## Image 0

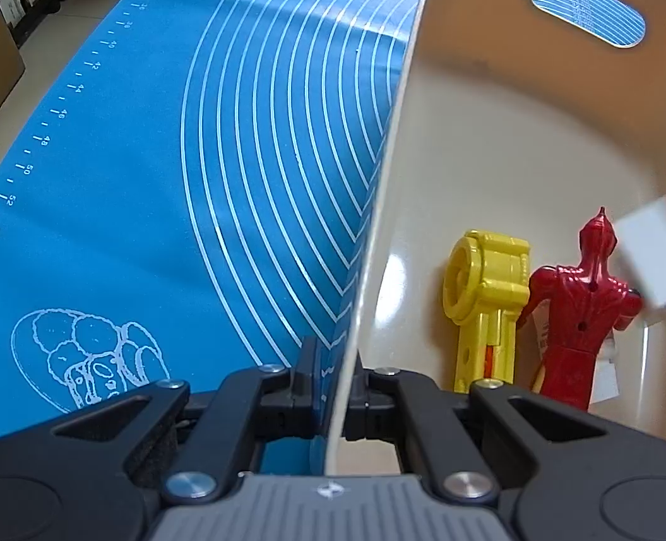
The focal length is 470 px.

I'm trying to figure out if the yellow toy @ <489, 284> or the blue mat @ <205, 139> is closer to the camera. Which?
the yellow toy
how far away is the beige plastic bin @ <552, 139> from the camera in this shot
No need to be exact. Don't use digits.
twenty-seven centimetres
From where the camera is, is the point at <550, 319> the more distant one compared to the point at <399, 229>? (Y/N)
N
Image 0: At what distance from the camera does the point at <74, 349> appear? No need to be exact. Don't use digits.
nineteen centimetres
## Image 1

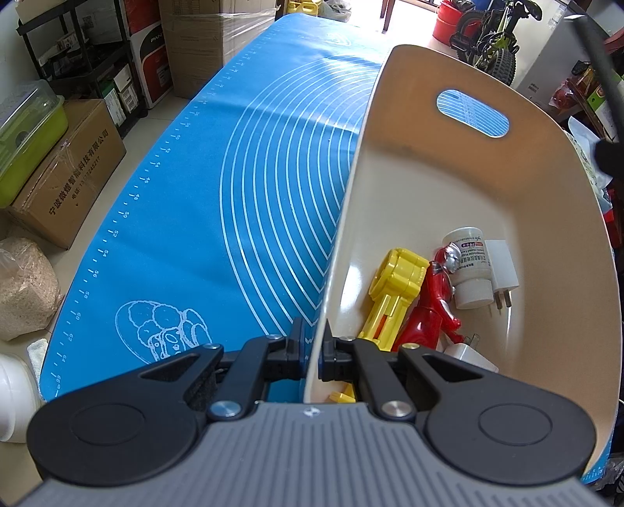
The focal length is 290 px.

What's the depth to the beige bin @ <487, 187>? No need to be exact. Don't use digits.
twenty-eight centimetres
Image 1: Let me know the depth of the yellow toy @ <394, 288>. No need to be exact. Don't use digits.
eighteen centimetres
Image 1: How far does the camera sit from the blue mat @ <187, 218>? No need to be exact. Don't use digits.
twenty-three centimetres
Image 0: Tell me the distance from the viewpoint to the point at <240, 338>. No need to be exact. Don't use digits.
twenty centimetres
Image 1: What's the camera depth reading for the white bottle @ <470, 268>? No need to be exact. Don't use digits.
twenty centimetres
